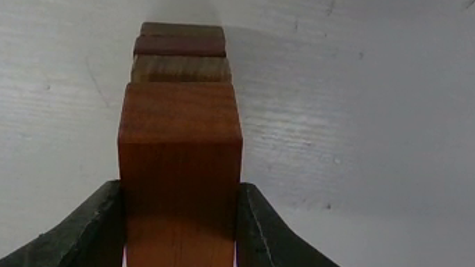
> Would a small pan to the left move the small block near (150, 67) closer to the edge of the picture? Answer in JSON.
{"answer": "no"}
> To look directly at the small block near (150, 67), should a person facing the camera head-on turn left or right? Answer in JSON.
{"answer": "right"}
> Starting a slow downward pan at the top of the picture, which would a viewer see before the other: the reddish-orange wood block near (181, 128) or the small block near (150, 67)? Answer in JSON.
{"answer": "the small block"}
